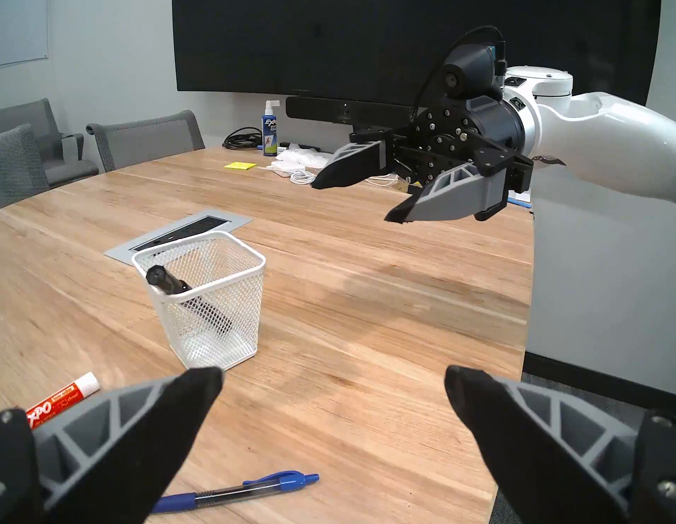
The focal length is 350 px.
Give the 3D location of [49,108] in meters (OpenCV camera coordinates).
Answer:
(-1.878, -1.024, 1.922)

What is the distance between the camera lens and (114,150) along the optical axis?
101.9 cm

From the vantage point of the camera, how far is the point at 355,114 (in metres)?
1.115

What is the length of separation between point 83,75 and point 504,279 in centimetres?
241.6

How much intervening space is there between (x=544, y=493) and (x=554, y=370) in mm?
1570

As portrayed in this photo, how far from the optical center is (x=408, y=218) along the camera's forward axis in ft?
0.677

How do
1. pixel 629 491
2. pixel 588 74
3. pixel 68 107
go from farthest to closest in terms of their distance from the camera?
pixel 68 107 → pixel 588 74 → pixel 629 491

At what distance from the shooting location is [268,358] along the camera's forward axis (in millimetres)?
348

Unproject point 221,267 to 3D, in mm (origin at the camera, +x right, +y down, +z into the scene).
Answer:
(-121, 5, 352)

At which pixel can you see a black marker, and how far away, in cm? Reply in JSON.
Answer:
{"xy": [169, 280], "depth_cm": 23.5}

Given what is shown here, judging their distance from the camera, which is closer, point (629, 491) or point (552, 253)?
point (629, 491)

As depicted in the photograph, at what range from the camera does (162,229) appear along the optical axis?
615 mm

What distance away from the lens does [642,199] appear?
0.962 m

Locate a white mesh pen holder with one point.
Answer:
[229, 324]

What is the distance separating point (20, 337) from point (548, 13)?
1251 millimetres

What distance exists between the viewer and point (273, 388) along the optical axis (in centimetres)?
31.4

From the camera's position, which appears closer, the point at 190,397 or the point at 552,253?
the point at 190,397

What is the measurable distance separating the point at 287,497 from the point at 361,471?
0.195 feet

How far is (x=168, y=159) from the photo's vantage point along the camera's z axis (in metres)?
1.115
